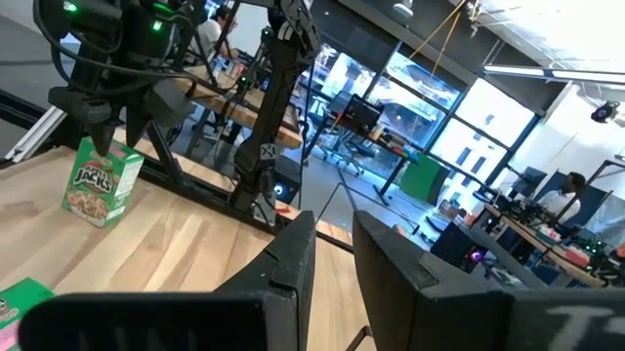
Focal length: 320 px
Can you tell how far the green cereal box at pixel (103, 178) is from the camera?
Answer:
45.7 centimetres
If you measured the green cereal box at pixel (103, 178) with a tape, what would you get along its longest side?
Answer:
12.9 centimetres
